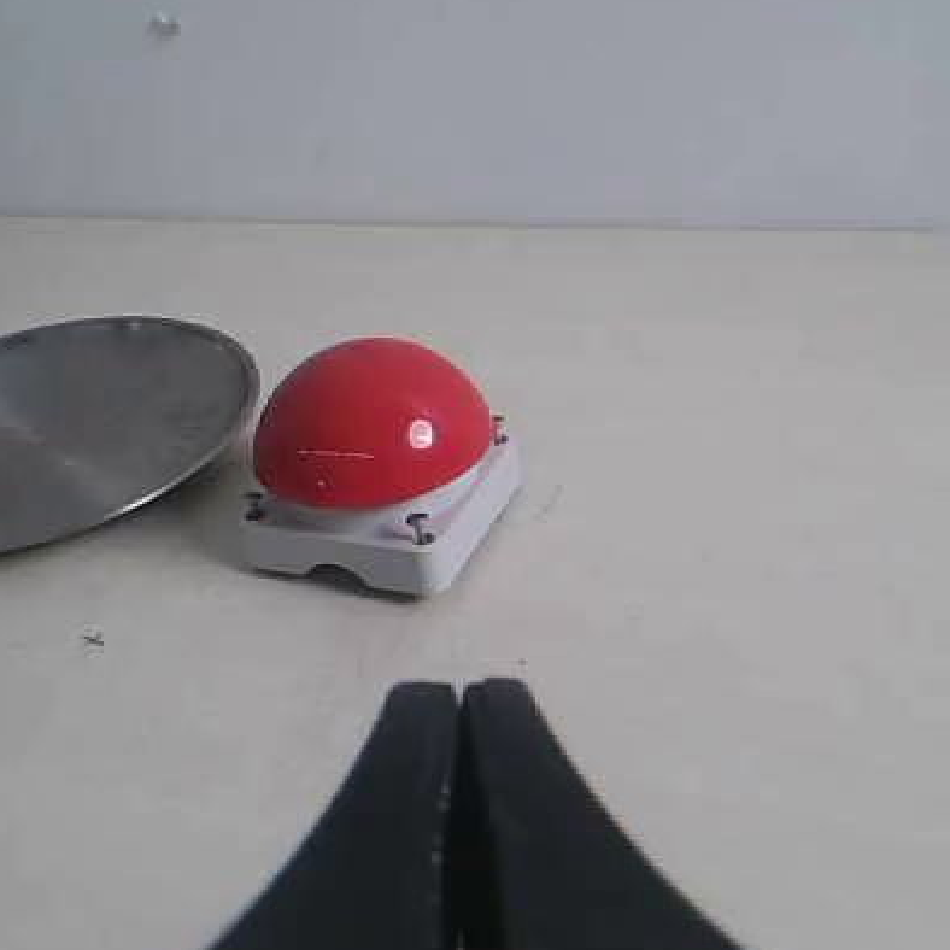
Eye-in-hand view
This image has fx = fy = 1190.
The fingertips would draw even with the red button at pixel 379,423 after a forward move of 29.9 cm.
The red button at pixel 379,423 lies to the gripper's left.
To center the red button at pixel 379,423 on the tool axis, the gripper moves 2.2 cm left and 7.0 cm down.
